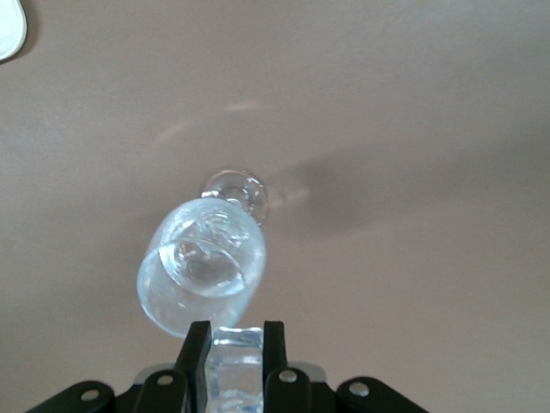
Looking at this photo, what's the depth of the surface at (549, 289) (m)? 0.439 meters or so.
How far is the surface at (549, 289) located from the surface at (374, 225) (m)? Straight line: 0.194 meters.
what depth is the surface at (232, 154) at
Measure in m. 0.417 meters.
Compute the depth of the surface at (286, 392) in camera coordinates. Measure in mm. It's roughly 111 millimeters from the lens.
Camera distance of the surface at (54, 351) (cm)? 48.8 centimeters.
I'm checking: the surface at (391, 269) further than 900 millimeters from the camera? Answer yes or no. No
